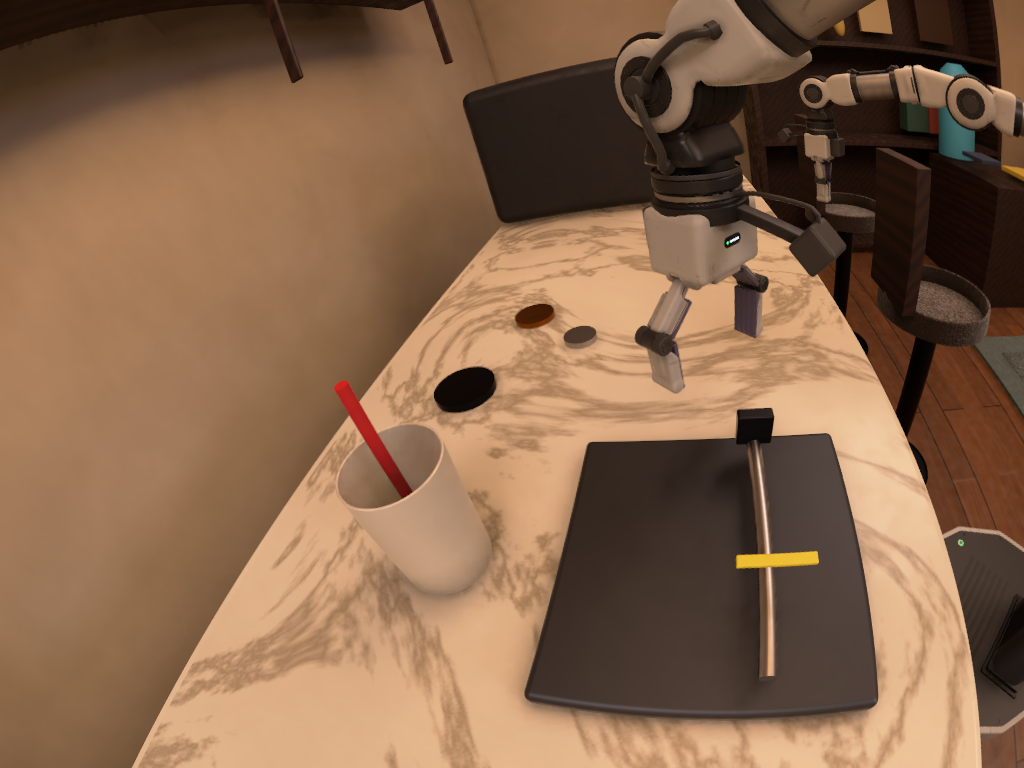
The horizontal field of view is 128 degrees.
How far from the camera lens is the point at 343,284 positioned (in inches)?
60.33

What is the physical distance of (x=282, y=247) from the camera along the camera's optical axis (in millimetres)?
1260

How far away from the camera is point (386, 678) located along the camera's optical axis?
288 mm

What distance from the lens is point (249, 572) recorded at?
0.406 meters

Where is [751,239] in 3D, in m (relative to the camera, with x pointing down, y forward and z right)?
(-0.103, 0.283, 0.170)

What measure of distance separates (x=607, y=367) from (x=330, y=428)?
1183 millimetres

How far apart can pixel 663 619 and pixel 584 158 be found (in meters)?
0.971

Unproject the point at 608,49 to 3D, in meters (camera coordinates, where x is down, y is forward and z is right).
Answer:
(-2.362, 2.578, 0.681)

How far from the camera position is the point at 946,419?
1.239m

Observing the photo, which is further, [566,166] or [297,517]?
[566,166]

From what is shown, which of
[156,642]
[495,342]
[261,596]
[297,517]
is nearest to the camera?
[261,596]

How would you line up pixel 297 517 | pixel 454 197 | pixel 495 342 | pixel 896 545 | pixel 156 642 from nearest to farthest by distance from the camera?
1. pixel 896 545
2. pixel 297 517
3. pixel 495 342
4. pixel 156 642
5. pixel 454 197

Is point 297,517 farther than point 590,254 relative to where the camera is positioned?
No

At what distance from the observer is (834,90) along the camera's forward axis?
1.866 feet

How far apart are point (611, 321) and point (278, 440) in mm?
1072

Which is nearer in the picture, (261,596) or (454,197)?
(261,596)

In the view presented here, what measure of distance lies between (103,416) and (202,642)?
73.5 centimetres

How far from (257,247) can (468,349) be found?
3.053 feet

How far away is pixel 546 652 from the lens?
0.266 meters

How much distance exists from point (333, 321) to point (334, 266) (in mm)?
198

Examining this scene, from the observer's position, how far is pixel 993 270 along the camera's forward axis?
4.752 feet

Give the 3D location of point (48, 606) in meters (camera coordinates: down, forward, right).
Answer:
(0.467, 0.516, -0.973)

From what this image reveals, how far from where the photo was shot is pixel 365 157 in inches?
64.07
